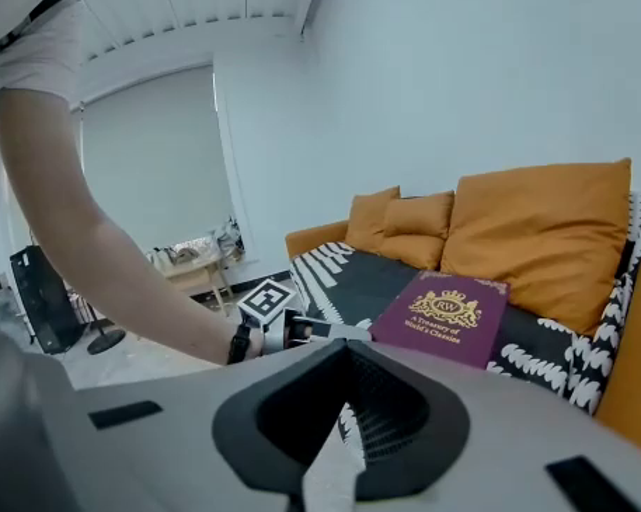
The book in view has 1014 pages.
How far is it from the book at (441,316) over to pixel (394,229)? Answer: 815 mm
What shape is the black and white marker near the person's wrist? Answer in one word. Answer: Square
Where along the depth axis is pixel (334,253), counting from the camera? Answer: 1366 mm
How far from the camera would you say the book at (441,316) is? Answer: 265 mm
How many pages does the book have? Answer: 1014 pages
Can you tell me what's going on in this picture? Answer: A person's arm reaches in beside a gripper, with a maroon book and a sofa with orange cushions in a bright, white-walled room.
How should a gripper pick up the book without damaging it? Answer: Grip it gently but firmly by the closed covers so it doesn't fall open or get creased.
